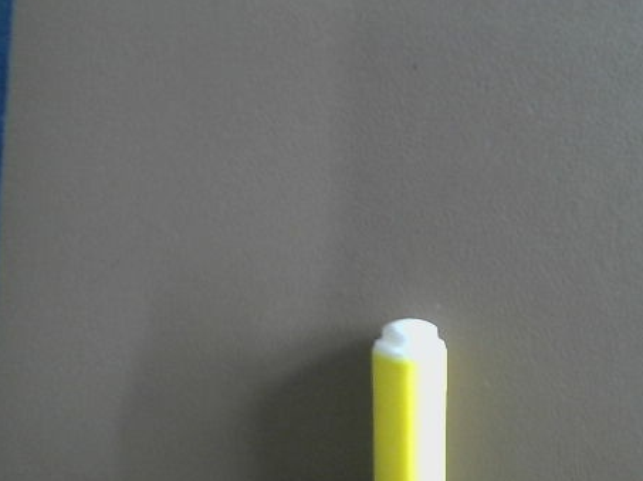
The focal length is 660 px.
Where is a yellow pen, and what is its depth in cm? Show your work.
Location: (410, 474)
Opposite edges: (374, 459), (444, 459)
Size in pixels = 444 − 374 = 70 px
Actual size ≈ 1.6 cm
Depth = focal length × actual size / size in pixels = 660 × 1.6 / 70 = 15.1 cm
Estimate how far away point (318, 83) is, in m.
0.147
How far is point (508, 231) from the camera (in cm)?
14.9
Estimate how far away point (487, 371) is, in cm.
15.1
